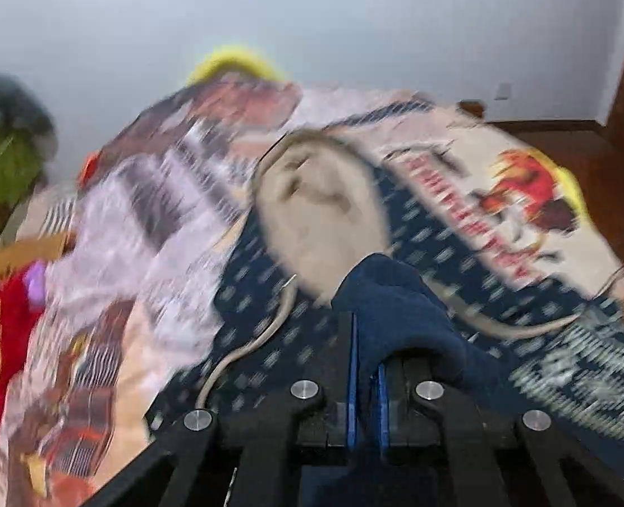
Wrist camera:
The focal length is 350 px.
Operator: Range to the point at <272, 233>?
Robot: 341 mm.
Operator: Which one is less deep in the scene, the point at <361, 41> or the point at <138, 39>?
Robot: The point at <138, 39>.
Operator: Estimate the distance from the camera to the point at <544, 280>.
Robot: 271 mm.
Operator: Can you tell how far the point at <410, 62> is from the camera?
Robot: 1249 mm.
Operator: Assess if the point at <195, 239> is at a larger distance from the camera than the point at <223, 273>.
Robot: Yes.
